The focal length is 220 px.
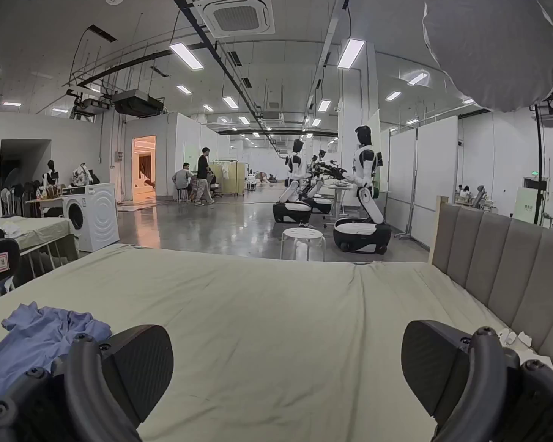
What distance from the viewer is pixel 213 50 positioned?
3.602 m

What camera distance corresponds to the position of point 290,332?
21.58 inches

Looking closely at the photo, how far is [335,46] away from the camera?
5.148m

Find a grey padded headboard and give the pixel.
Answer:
(536, 280)

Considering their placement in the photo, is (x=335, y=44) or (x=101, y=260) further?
(x=335, y=44)

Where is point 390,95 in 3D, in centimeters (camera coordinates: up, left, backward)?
(507.6, -451.1, -691.5)

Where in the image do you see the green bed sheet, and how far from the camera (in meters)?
[275, 328], 0.564 meters

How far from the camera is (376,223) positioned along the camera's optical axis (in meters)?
2.502

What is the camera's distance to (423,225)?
268.2 cm

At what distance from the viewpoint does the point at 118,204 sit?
596.7 centimetres

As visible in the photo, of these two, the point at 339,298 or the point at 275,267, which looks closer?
the point at 339,298

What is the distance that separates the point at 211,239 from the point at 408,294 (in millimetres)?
2860

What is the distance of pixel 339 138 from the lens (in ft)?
19.216

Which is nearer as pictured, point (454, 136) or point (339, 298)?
point (339, 298)

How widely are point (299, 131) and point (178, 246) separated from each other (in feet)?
21.486

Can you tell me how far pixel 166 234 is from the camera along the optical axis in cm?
331.4

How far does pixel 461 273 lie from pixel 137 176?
351.14 inches

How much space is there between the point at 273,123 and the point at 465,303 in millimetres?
8733

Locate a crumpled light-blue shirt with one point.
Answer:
(38, 340)

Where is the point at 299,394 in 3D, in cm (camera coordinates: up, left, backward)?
(-34.9, -4.3, -34.0)
